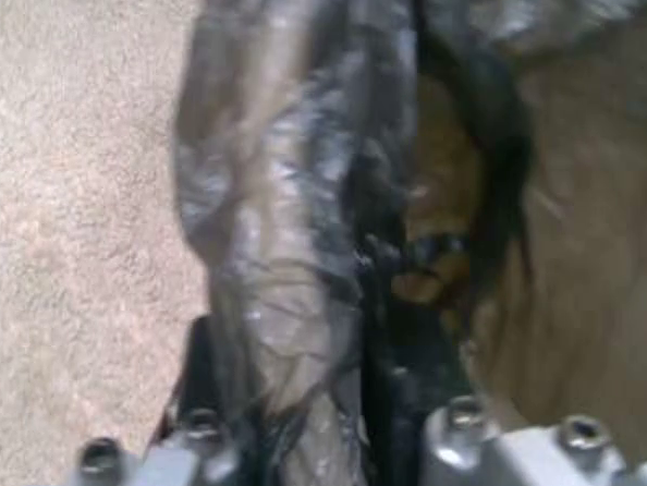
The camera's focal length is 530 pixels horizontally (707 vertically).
shallower of the spot at pixel 96,16 and the spot at pixel 96,213: spot at pixel 96,213
shallower of the spot at pixel 66,264 and the spot at pixel 68,26: spot at pixel 66,264
camera range to the spot at pixel 59,8 (mm): 345
the spot at pixel 75,117 distance from viewpoint (mm): 322
depth reading for the spot at pixel 110,234 (mm): 302
